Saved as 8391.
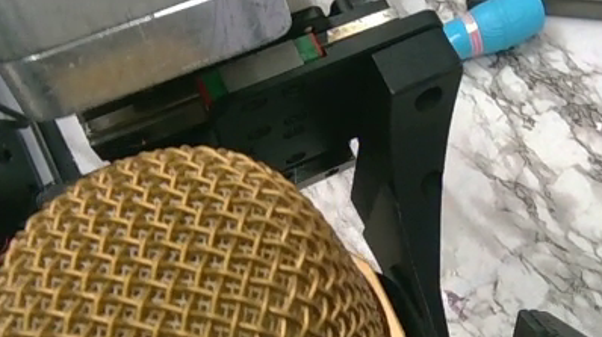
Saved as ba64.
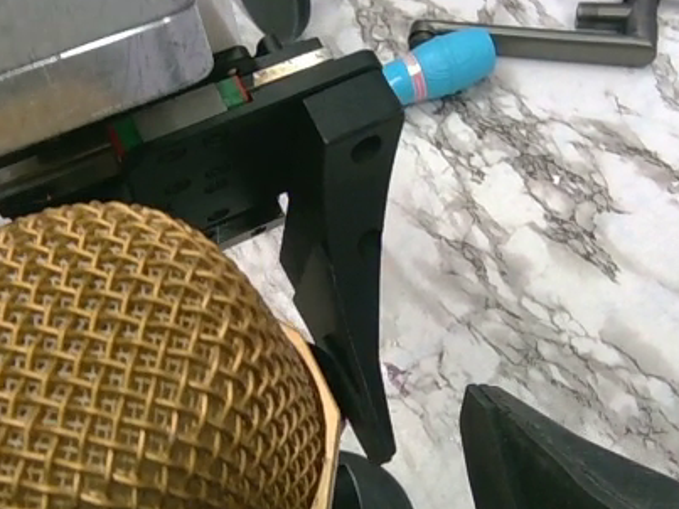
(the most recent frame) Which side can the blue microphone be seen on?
right
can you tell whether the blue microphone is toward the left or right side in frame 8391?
right
